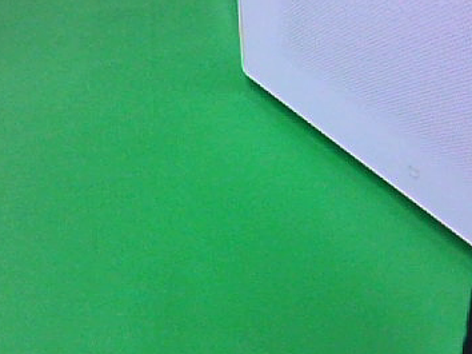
the white box-shaped microwave oven at (439, 12) from gripper fingertips: 282 millimetres.
